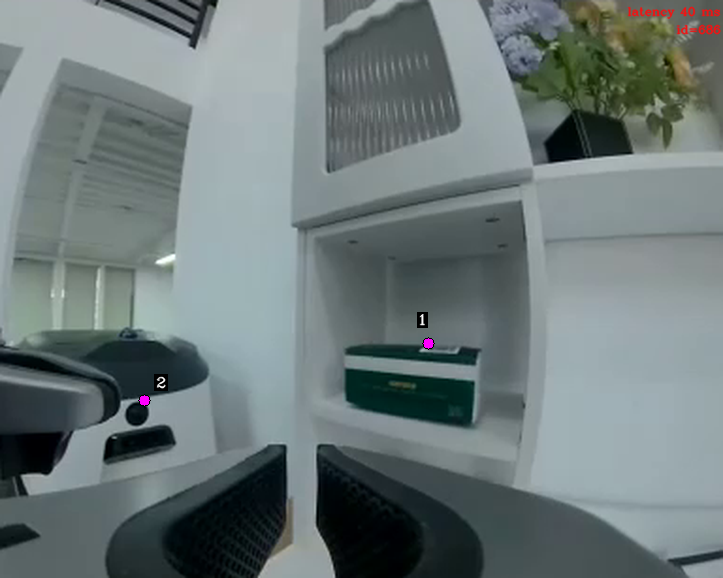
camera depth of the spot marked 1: 53.8 centimetres
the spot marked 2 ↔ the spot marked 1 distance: 61.2 centimetres
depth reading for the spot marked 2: 47.9 centimetres
